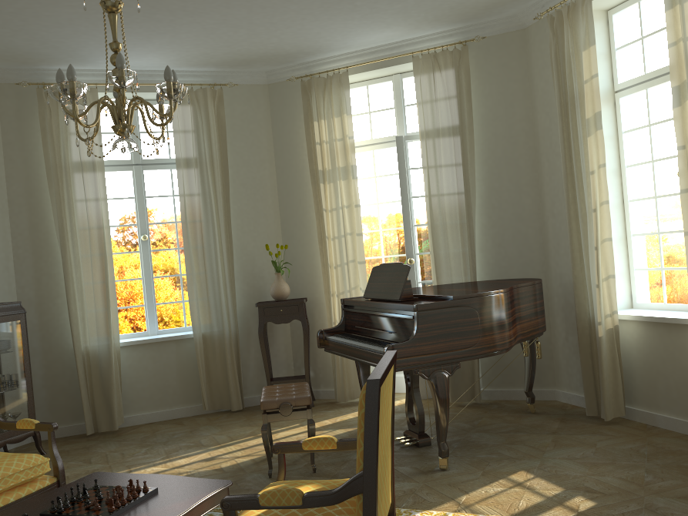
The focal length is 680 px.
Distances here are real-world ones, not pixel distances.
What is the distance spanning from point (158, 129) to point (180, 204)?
1.02 metres

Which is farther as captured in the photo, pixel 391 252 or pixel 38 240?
pixel 391 252

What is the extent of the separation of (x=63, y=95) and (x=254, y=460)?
324cm

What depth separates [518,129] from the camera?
253 inches

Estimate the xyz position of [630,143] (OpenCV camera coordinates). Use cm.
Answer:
(239, -95, 568)

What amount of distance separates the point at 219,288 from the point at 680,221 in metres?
4.34

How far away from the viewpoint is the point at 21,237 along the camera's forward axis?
6675 mm

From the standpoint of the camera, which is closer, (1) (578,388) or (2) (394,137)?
(1) (578,388)

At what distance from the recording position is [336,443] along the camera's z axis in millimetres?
3033

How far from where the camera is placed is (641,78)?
5.50 m

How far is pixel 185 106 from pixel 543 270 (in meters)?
3.95

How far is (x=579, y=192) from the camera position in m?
5.60

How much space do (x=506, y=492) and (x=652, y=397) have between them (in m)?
1.83

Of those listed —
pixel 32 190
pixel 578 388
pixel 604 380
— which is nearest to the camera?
pixel 604 380

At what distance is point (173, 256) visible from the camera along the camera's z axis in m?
7.47

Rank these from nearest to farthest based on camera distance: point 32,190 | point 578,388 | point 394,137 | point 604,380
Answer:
point 604,380, point 578,388, point 32,190, point 394,137

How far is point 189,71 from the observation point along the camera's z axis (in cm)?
717

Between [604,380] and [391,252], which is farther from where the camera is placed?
[391,252]

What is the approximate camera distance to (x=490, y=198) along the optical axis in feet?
21.6

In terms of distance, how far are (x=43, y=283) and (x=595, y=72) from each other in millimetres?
5376

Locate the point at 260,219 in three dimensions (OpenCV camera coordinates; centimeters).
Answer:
(-92, -43, 749)

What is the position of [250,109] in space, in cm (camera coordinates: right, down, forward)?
(-103, -162, 749)

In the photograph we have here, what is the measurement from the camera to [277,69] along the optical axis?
24.2 feet
